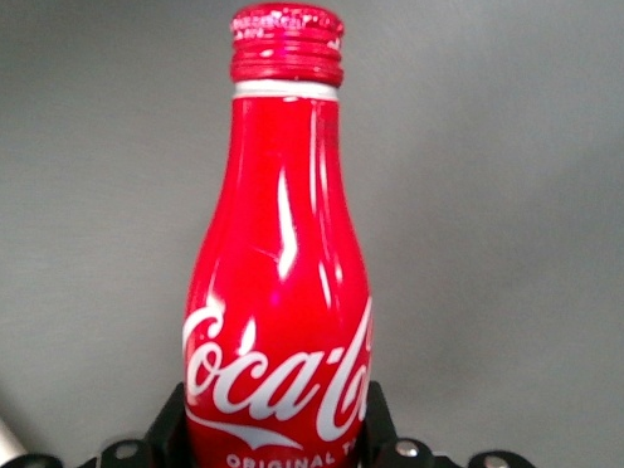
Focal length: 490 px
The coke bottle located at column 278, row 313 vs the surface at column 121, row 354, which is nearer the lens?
the coke bottle located at column 278, row 313
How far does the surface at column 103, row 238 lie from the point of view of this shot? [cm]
roughly 26 centimetres
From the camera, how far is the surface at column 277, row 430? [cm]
roughly 11 centimetres
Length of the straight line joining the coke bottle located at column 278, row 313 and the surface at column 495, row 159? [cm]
roughly 19 centimetres
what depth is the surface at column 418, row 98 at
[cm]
roughly 25 centimetres
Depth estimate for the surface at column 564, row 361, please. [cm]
roughly 27 centimetres
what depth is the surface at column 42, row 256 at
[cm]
roughly 26 centimetres
